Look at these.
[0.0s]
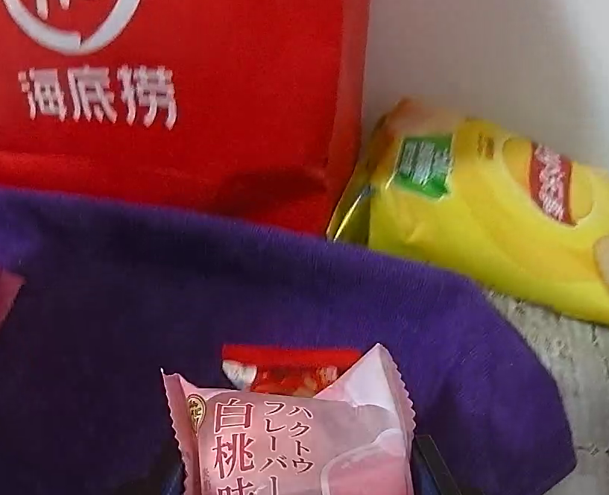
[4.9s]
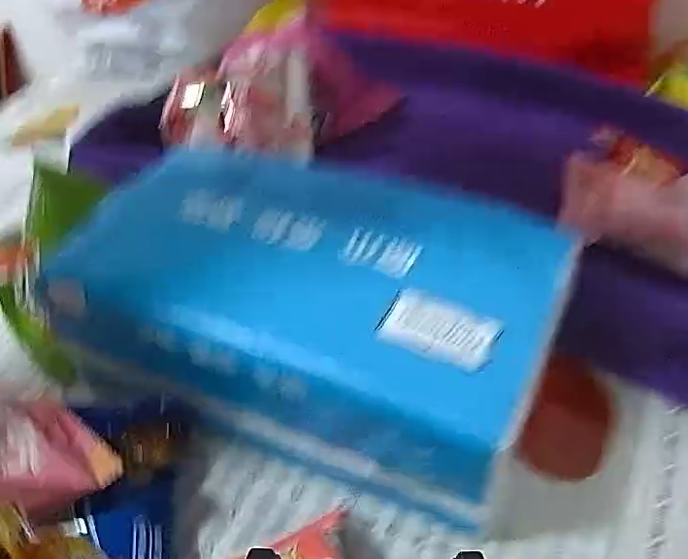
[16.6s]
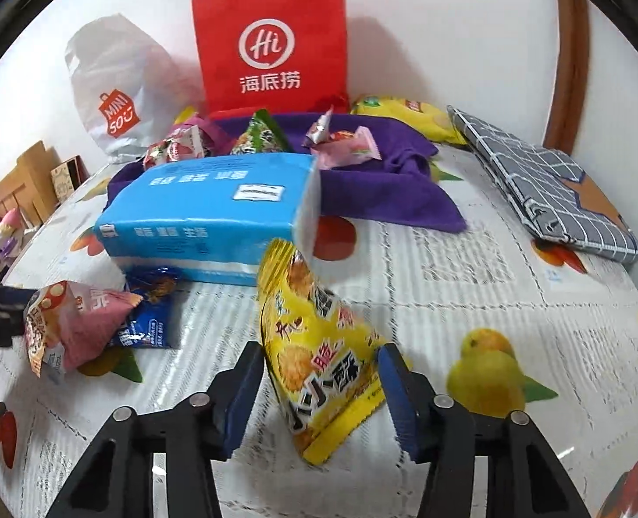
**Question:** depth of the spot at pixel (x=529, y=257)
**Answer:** Roughly 179 millimetres.

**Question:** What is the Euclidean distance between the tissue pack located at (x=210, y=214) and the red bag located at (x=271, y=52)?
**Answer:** About 322 millimetres.

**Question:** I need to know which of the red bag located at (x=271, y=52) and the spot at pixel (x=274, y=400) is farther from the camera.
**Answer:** That's the red bag located at (x=271, y=52).

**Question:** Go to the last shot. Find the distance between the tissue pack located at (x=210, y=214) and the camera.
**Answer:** About 133 millimetres from the camera.

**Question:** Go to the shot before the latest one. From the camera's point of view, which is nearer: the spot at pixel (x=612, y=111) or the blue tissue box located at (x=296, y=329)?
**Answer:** The blue tissue box located at (x=296, y=329), by the look of it.

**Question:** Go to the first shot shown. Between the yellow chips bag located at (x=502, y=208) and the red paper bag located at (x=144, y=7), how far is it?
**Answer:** 179 millimetres or so.

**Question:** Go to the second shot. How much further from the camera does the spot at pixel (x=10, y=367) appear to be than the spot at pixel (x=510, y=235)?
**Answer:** 53 millimetres more distance.

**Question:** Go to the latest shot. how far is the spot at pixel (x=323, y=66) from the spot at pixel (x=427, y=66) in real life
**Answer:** Roughly 225 millimetres.

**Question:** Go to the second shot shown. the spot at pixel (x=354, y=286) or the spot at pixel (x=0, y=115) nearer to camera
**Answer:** Going with the spot at pixel (x=354, y=286).

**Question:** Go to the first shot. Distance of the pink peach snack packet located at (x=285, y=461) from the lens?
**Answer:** Approximately 89 millimetres.

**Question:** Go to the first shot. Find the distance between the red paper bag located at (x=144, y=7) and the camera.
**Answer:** Close to 149 millimetres.

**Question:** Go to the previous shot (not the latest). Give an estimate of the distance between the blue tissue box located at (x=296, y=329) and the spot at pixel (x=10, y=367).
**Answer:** Estimated: 150 millimetres.

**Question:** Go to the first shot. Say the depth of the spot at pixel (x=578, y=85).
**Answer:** Estimated at 246 millimetres.

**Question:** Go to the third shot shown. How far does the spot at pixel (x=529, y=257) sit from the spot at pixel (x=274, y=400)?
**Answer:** They're about 223 millimetres apart.

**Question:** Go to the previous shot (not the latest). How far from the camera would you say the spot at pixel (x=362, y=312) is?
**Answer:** Depth: 147 millimetres.

